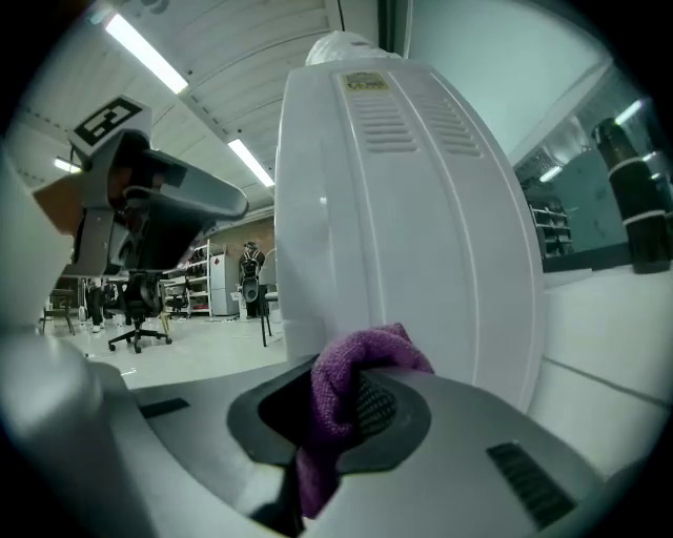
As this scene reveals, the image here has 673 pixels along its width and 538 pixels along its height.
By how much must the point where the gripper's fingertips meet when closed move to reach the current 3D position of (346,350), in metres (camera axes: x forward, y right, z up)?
(-0.022, 0.013, 0.010)

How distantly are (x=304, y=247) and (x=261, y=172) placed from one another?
9.966 ft

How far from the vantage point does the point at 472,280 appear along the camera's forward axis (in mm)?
108

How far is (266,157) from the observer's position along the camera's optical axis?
2.31 metres

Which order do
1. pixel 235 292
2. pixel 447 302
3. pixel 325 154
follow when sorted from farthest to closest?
pixel 235 292, pixel 325 154, pixel 447 302

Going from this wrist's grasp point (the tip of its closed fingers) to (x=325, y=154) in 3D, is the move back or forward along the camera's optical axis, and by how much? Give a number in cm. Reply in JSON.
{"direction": "forward", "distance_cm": 2.6}

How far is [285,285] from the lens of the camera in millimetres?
126

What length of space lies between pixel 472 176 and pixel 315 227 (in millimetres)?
163

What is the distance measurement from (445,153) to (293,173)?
0.502 ft

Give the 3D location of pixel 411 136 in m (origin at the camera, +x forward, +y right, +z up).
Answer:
(0.125, 0.078, 0.143)

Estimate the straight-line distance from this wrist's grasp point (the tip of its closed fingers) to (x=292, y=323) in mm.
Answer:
35

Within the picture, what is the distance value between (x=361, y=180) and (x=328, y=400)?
164 millimetres

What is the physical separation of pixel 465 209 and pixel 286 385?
7.21 inches

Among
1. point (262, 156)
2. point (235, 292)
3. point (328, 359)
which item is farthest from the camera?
point (235, 292)

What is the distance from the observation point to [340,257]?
0.12m

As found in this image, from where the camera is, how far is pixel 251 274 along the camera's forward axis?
9.288 feet

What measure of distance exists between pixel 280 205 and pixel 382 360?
0.479 feet

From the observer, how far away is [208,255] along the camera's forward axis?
3354 mm

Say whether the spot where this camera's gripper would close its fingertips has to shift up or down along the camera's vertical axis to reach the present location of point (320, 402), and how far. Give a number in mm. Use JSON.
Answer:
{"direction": "down", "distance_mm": 21}

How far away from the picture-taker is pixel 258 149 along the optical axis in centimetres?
210.2

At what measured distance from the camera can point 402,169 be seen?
123mm

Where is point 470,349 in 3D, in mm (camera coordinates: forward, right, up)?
(102, 112, -63)

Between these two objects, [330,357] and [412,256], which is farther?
[412,256]

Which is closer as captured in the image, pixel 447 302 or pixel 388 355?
pixel 388 355

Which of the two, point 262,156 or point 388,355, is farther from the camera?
point 262,156

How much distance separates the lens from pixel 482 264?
0.11 m

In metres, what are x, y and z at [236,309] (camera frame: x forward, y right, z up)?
(3.414, -2.413, -0.849)
